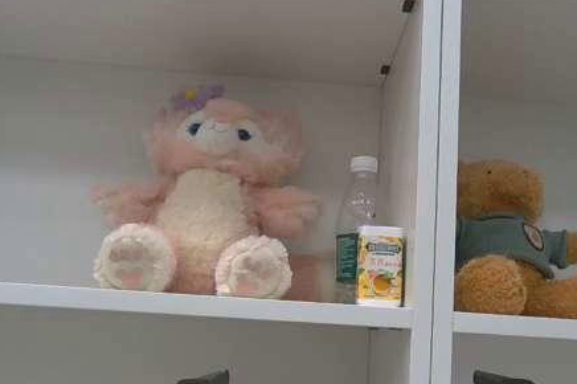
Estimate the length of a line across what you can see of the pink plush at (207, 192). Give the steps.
Physical span ≈ 23.2 cm
Endpoints: (99, 190), (310, 194)
Span in the image = sqrt((310 - 99)^2 + (194 - 190)^2) = 211 px
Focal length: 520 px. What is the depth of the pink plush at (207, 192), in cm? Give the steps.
Depth = focal length * physical span / span in the image = 520 * 23.2 / 211 = 57.2 cm
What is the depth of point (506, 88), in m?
0.72
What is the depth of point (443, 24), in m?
0.50
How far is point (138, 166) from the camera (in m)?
0.70
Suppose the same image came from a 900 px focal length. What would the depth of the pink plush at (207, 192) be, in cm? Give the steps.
Depth = focal length * physical span / span in the image = 900 * 23.2 / 211 = 99.0 cm
